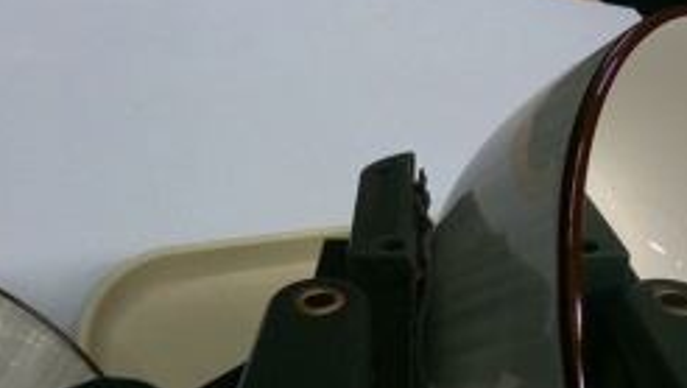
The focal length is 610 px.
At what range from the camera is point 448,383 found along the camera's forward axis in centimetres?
8.5

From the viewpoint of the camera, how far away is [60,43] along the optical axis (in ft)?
0.855

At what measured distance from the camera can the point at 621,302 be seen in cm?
7.0

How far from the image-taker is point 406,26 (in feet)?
1.279

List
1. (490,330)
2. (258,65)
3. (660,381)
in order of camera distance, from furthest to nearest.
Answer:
1. (258,65)
2. (490,330)
3. (660,381)

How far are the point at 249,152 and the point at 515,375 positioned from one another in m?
0.206

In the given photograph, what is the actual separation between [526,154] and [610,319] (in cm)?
2.8

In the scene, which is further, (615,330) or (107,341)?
(107,341)

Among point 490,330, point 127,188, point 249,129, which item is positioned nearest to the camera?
point 490,330

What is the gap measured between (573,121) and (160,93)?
0.217m

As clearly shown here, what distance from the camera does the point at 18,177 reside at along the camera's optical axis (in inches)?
8.51

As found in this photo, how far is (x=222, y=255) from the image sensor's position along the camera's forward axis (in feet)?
0.710

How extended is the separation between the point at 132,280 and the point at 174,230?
0.034 metres

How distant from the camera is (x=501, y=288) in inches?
3.14

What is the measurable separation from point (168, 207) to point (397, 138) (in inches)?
5.10

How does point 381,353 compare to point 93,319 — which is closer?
point 381,353

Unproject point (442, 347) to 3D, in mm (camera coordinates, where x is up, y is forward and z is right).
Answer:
(-22, 88, 15)

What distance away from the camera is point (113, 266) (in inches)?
8.28

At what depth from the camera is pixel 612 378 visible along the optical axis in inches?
2.73

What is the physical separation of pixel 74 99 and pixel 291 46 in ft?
0.388

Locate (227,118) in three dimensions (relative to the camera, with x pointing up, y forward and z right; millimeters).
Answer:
(33, 274, -50)

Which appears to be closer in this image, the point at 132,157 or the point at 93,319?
the point at 93,319

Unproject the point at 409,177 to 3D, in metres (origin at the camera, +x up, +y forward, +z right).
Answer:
(0.003, 0.105, 0.012)
